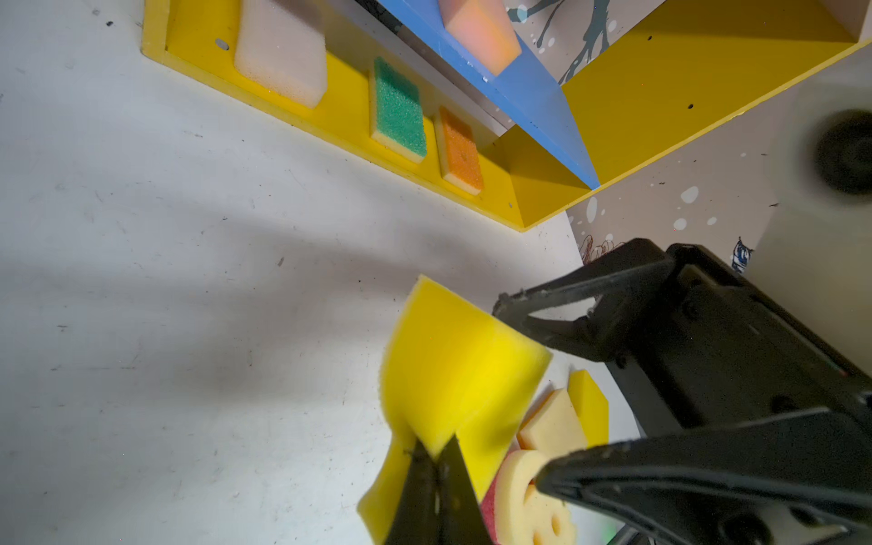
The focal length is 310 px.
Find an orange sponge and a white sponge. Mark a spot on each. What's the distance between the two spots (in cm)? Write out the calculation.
Orange sponge: at (458, 152), depth ≈ 43.1 cm
White sponge: at (279, 44), depth ≈ 26.5 cm
Gap across the image ≈ 17.0 cm
Depth gap = 43.1 - 26.5 = 16.6 cm
Straight-line distance = √(gap across the image² + depth gap²) = √(17.0² + 16.6²) = 23.8 cm
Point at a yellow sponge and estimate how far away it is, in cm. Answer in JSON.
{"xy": [477, 403], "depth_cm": 9.0}
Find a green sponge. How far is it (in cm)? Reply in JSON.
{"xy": [395, 105], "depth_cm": 36.6}
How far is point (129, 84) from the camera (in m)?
0.21
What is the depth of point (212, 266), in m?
0.20
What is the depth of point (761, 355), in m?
0.10
